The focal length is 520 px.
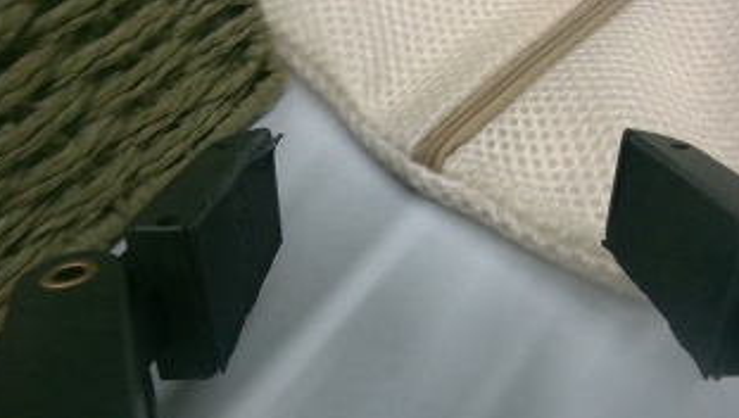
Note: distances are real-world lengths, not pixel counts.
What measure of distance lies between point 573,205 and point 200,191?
0.092 meters

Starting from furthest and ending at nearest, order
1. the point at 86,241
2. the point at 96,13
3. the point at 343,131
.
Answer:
the point at 343,131, the point at 86,241, the point at 96,13

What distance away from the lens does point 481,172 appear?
0.457ft

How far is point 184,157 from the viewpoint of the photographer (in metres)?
0.143

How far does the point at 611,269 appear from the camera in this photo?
120 mm

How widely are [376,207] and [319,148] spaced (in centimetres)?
2.7

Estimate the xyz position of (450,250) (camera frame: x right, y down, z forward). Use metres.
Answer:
(0.021, 0.011, 0.131)

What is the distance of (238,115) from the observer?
15.0cm

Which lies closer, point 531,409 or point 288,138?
point 531,409

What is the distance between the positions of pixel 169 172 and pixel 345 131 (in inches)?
1.95

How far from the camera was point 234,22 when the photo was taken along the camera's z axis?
0.132m

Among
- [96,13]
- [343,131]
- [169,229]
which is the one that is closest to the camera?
[169,229]

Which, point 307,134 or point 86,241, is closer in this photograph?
point 86,241

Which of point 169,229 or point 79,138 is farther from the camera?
point 79,138

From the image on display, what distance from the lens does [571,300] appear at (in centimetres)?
12.1

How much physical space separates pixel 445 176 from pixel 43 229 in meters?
0.097

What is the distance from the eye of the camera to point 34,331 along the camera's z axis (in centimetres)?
6.4

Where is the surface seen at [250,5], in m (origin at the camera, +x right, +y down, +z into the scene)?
(-0.030, -0.052, 0.133)

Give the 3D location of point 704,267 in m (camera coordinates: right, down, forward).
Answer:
(0.051, 0.009, 0.075)

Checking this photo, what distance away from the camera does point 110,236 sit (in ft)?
0.451

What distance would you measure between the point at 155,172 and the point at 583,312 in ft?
0.370

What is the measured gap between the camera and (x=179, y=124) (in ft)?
0.450

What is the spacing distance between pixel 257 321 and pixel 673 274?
0.090 metres
